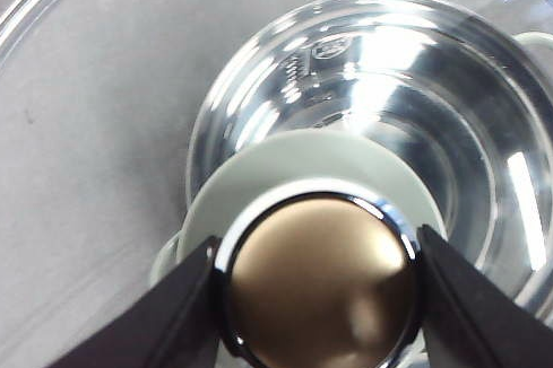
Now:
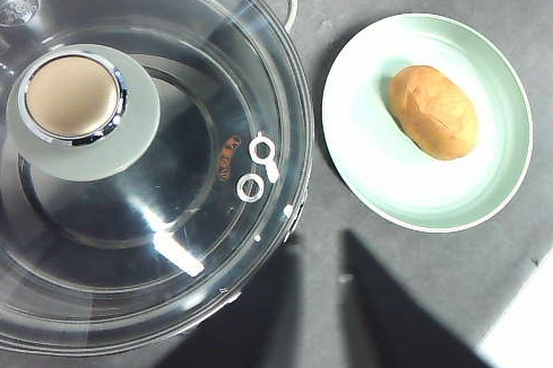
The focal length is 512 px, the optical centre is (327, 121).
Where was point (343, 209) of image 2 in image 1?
out of view
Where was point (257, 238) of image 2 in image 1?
hidden
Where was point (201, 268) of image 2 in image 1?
hidden
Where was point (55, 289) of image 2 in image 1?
hidden
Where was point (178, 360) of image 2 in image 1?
on the gripper
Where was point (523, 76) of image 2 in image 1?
out of view
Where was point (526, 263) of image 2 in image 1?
out of view
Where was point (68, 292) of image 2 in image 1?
hidden
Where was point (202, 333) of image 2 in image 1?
on the gripper
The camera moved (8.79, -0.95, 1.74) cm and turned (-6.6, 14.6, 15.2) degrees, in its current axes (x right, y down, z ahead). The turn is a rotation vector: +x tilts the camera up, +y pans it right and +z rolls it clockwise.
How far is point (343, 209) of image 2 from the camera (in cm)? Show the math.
Same point in image 1: out of view, so can't triangulate
Depth ≈ 45.5 cm
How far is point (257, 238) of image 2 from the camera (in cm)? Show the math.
Same point in image 1: hidden, so can't triangulate
Depth ≈ 30.2 cm
